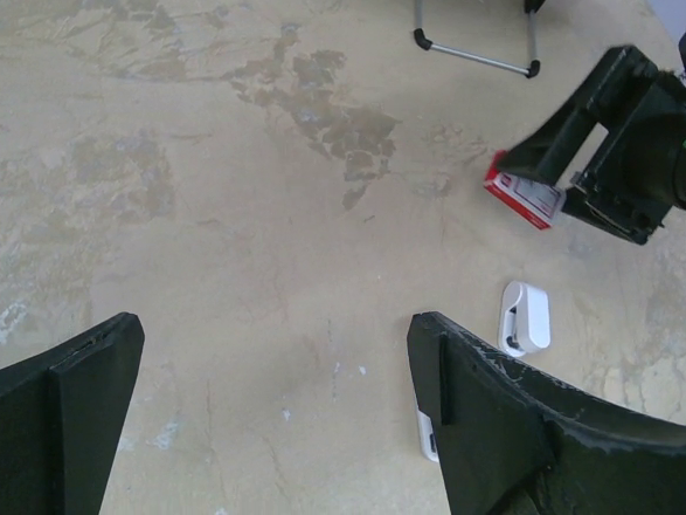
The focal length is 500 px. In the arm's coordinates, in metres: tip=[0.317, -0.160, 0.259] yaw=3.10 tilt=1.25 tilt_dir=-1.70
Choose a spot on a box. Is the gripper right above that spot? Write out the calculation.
Box: at (532, 198)
Spot straight below the gripper: (207, 400)
Error right in the picture ≈ 0.253 m
Error up in the picture ≈ 0.166 m
Picture right, in the arm's axes = (cos(yaw), sin(yaw)) = (cos(3.10), sin(3.10)) = (-0.999, 0.042)
Picture up, in the arm's axes = (-sin(yaw), cos(yaw)) = (-0.042, -0.999)
Move = error right × picture right + error up × picture up = 0.253 × (-0.999, 0.042) + 0.166 × (-0.042, -0.999) = (-0.260, -0.155) m
New position = tip + move = (0.317, -0.160) + (-0.260, -0.155) = (0.057, -0.315) m
Length of the move = √((-0.260)² + (-0.155)²) = 0.303 m
Lined up (within 0.02 m)? 0.303 ≥ 0.02, so no
